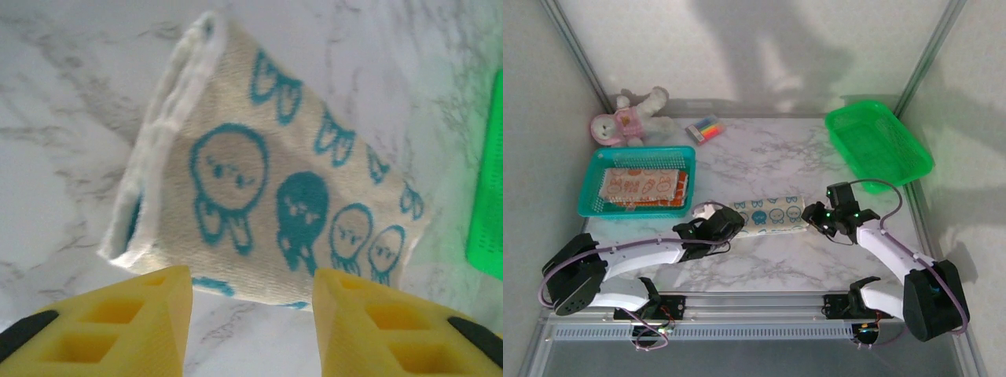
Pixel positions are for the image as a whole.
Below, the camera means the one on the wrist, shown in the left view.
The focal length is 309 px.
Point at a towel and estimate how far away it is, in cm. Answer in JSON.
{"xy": [267, 181], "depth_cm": 17.0}
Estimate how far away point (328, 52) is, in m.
0.213
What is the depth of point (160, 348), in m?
0.067
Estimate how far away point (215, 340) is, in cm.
18.0
